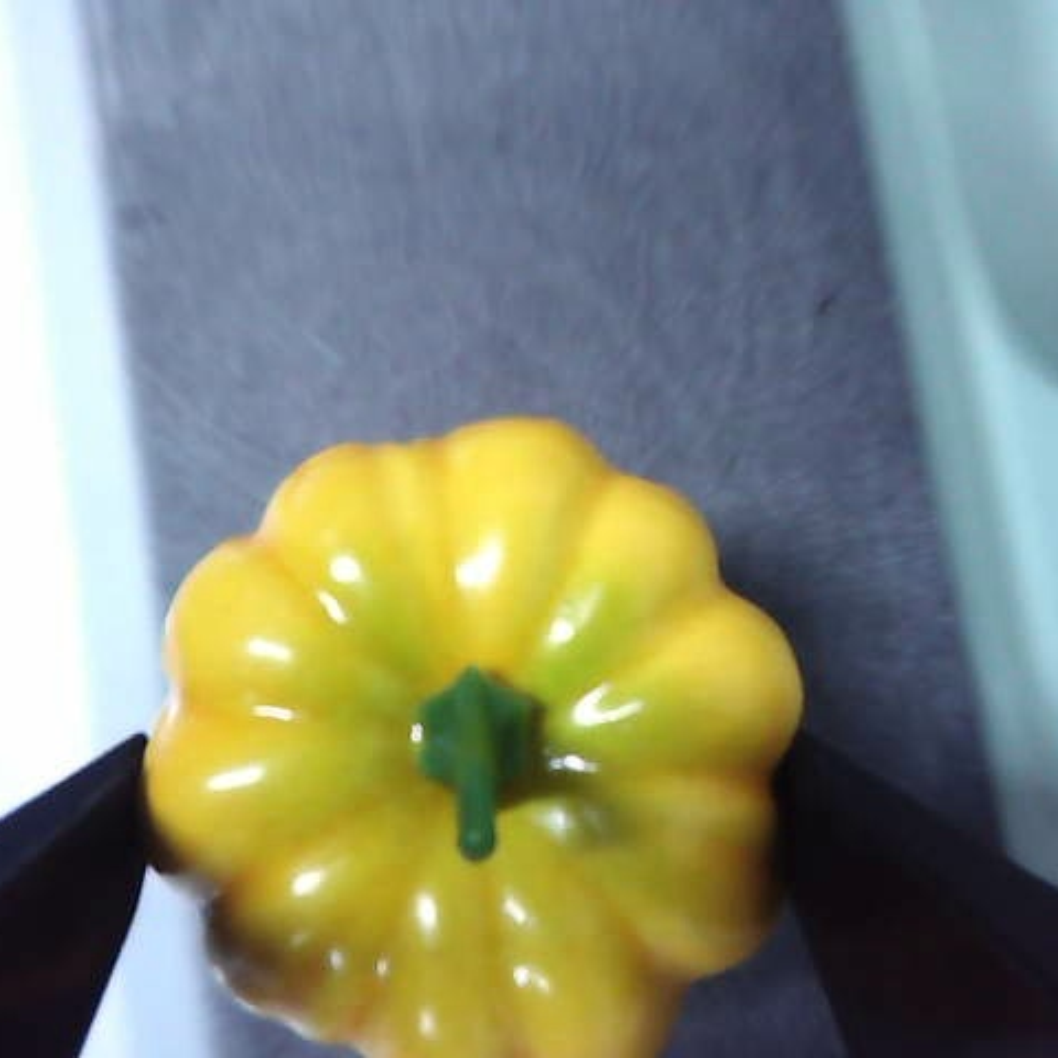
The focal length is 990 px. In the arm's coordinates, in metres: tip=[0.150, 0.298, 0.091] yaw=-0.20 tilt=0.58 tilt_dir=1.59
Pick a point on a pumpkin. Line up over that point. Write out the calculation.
Pumpkin: at (477, 640)
Where the gripper would land: (468, 764)
Error right in the picture ~ 0.002 m
Error up in the picture ~ 0.014 m
Picture right, in the arm's axes = (cos(yaw), sin(yaw)) = (cos(-0.20), sin(-0.20)) = (0.980, -0.199)
Picture up, in the arm's axes = (-sin(yaw), cos(yaw)) = (0.199, 0.980)
Move = error right * picture right + error up * picture up = 0.002 * (0.980, -0.199) + 0.014 * (0.199, 0.980) = (0.005, 0.013) m
Target = tip + move = (0.150, 0.298) + (0.005, 0.013) = (0.155, 0.311) m
Distance to move = sqrt(0.005**2 + 0.013**2) = 0.014 m
Lined up already (within 0.02 m)? 0.014 < 0.02, so yes
